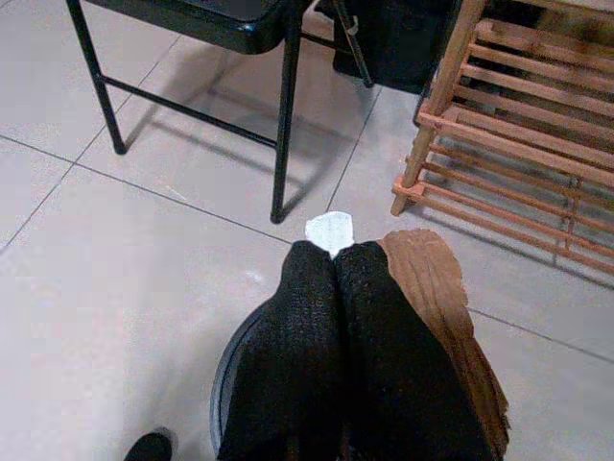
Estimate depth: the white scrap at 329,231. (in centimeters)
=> 12 cm
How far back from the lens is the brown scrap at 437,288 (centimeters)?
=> 12 cm
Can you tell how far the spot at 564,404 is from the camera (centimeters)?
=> 60 cm
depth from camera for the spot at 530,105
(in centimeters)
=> 52 cm
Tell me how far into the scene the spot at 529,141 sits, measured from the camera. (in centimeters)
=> 51 cm
